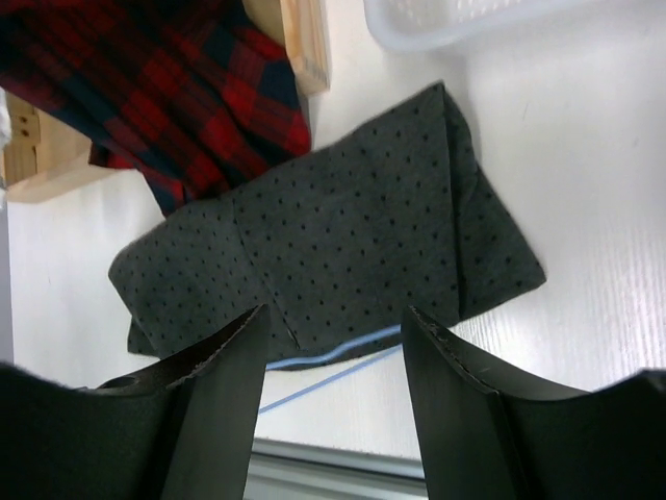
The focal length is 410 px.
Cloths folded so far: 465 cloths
Estimate, in the real 3D scene, the distance from the spot at 544,70 to the spot at 612,284. -> 18.4 cm
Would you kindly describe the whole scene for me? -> A dark grey cloth with small black dots lies folded on a white surface, with two black gripper fingers reaching in from the bottom. A red and dark plaid cloth hangs over a light wooden object at the upper left. Part of a pale, translucent plastic container is visible at the top right.
Tell me the distance from the viewpoint to the spot near 343,240. -> 39.7 cm
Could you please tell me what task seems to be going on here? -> Handling or folding cloth
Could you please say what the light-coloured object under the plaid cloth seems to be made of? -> Wood
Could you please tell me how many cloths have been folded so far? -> So far, 465 cloths have been folded.
Give me the range from the camera to the spot at 306,205. -> 40.1 cm
